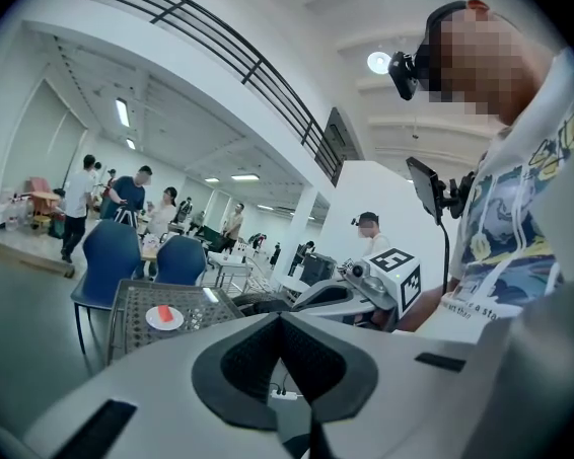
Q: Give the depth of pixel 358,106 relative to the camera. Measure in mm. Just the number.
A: 3639
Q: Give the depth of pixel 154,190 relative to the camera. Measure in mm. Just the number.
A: 4534
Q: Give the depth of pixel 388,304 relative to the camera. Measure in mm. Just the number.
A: 166
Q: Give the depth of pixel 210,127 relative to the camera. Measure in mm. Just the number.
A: 2289
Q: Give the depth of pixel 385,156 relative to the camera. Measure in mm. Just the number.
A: 5380
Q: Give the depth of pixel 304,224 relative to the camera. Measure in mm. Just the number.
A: 3123
